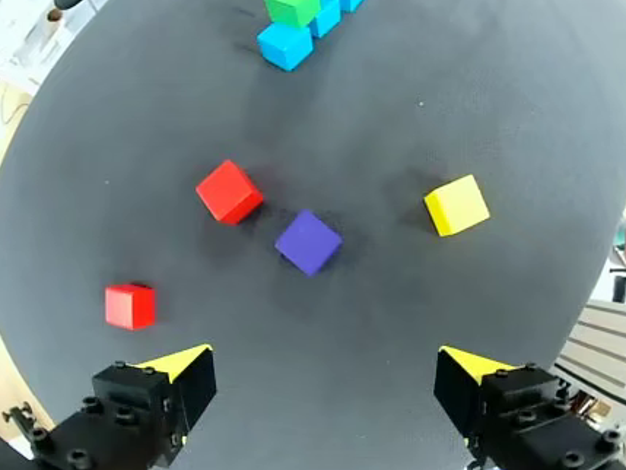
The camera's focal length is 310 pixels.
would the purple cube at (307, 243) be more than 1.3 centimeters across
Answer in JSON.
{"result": true}

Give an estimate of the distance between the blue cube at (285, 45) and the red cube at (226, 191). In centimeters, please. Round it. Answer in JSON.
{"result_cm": 12}

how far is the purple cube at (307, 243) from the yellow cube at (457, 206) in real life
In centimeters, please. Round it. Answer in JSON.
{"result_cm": 10}

